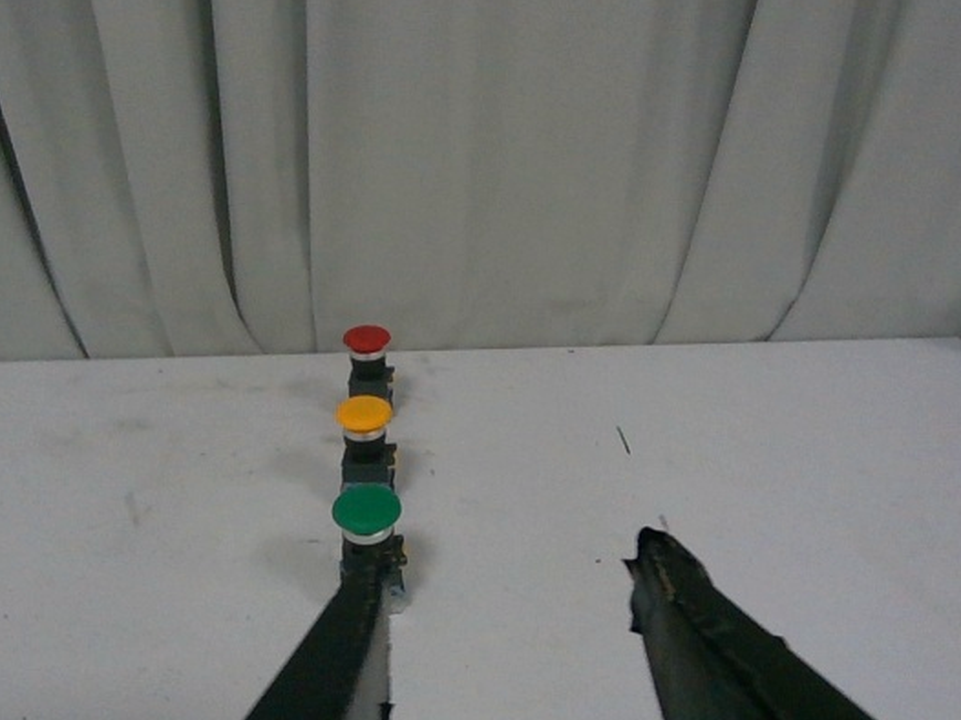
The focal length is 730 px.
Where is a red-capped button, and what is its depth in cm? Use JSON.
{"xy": [366, 340], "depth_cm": 58.6}
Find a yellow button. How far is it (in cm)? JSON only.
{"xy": [360, 413], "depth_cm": 48.5}
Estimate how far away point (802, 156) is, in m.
0.598
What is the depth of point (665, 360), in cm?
69.9
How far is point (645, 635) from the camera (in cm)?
9.7
